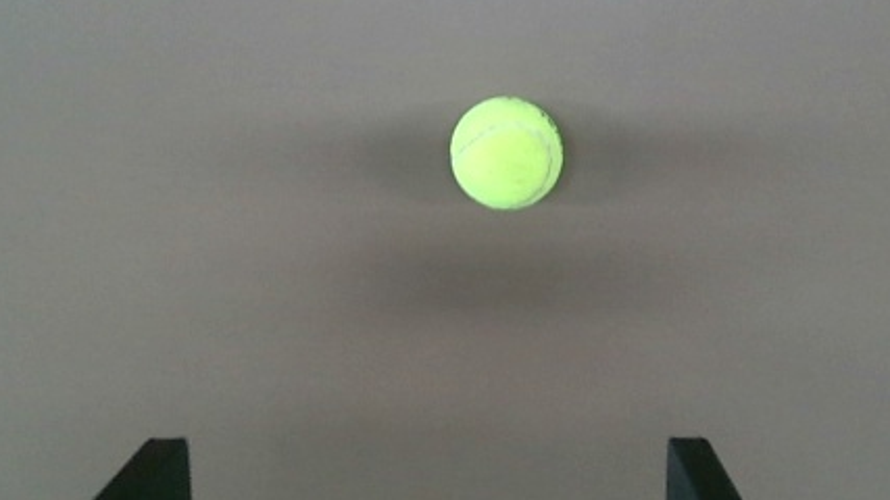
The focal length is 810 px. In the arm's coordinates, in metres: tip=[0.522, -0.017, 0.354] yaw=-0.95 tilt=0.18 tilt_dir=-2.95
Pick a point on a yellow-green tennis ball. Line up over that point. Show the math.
Yellow-green tennis ball: at (505, 138)
Where the gripper would land: (503, 124)
Error right in the image ≈ 0.001 m
Error up in the image ≈ -0.008 m
Image right, in the arm's axes = (cos(yaw), sin(yaw)) = (cos(-0.95), sin(-0.95)) = (0.582, -0.813)
Image up, in the arm's axes = (-sin(yaw), cos(yaw)) = (0.813, 0.582)
Move = error right × image right + error up × image up = 0.001 × (0.582, -0.813) + (-0.008) × (0.813, 0.582) = (-0.006, -0.005) m
Goal = tip + move = (0.522, -0.017) + (-0.006, -0.005) = (0.516, -0.022) m
Length of the move = √((-0.006)² + (-0.005)²) = 0.008 m
Already lined up (within 0.02 m)? 0.008 < 0.02, so yes
